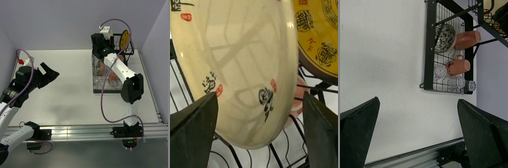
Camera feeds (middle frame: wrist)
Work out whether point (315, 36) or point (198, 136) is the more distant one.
point (315, 36)
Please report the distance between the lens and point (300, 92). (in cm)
31.4
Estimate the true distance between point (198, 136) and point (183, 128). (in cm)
2.1
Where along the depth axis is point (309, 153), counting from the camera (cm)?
12.7
